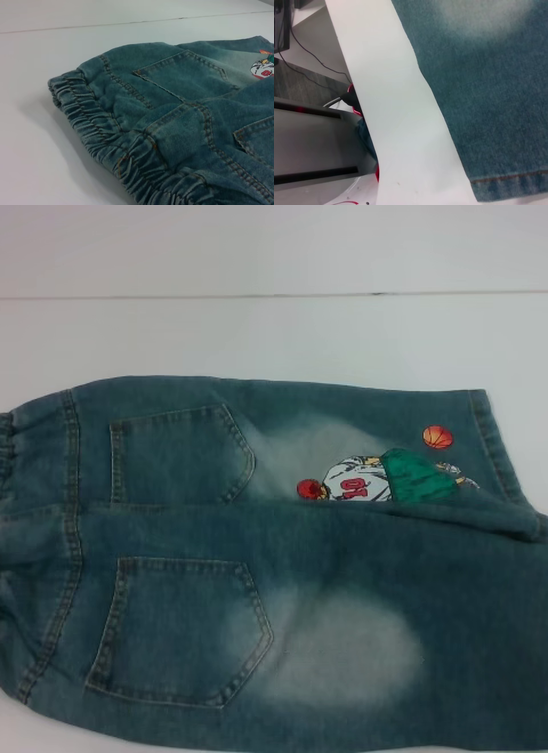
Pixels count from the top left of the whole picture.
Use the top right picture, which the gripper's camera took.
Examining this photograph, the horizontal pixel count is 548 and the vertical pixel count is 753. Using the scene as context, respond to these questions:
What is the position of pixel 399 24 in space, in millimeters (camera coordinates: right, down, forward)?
(-15, -80, 263)

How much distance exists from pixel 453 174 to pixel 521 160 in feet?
0.179

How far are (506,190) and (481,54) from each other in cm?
11.3

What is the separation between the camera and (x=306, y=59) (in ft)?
2.686

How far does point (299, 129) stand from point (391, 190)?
38.5cm

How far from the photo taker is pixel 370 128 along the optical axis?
257mm

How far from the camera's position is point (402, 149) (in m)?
0.241

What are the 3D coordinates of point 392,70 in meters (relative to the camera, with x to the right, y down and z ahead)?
(-0.021, -0.032, 0.258)

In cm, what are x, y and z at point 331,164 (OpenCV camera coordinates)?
(-18.1, 13.5, 57.4)

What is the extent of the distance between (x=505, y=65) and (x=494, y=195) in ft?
0.347

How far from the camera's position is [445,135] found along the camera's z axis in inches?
8.93

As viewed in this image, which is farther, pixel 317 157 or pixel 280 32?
pixel 280 32

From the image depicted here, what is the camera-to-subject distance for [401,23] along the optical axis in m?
0.263

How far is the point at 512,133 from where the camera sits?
207mm

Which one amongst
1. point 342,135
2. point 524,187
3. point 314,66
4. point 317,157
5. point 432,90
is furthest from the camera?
point 314,66

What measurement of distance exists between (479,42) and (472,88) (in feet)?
0.135

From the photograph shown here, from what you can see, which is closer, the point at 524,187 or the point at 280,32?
the point at 524,187

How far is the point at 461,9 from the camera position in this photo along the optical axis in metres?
0.240

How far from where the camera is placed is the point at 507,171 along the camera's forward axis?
204 mm

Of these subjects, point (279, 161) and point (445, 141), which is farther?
point (279, 161)

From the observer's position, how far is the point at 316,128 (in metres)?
0.600

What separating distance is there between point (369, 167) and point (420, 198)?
0.500 meters

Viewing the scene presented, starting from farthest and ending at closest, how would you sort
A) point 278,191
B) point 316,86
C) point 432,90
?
point 316,86 > point 278,191 > point 432,90
